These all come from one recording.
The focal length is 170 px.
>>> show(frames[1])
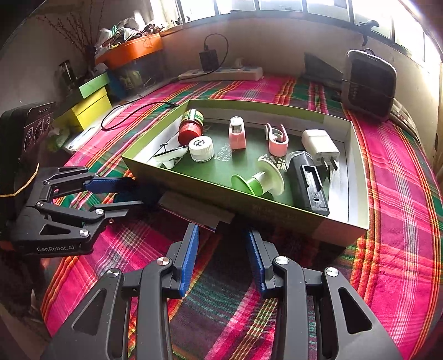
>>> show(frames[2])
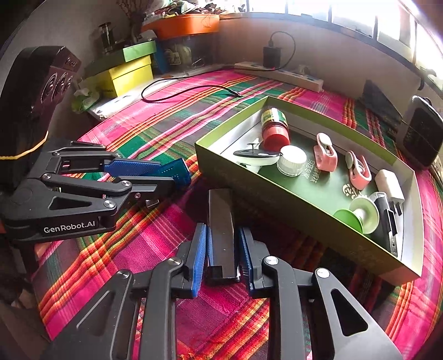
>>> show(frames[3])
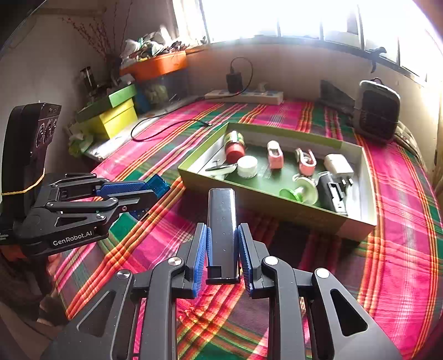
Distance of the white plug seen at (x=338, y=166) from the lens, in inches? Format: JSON {"value_in": 7.5}
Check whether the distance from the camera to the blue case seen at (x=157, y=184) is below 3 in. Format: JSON {"value": false}
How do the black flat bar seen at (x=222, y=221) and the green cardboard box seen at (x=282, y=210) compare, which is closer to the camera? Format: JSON {"value": "black flat bar"}
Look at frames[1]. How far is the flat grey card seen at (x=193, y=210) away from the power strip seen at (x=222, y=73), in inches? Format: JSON {"value_in": 16.4}
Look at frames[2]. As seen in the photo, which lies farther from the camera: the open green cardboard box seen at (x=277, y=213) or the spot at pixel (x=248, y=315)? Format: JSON {"value": "open green cardboard box seen at (x=277, y=213)"}
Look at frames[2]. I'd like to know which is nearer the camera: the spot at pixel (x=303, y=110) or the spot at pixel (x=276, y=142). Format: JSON {"value": "spot at pixel (x=276, y=142)"}
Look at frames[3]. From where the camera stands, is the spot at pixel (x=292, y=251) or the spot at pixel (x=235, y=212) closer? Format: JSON {"value": "spot at pixel (x=235, y=212)"}
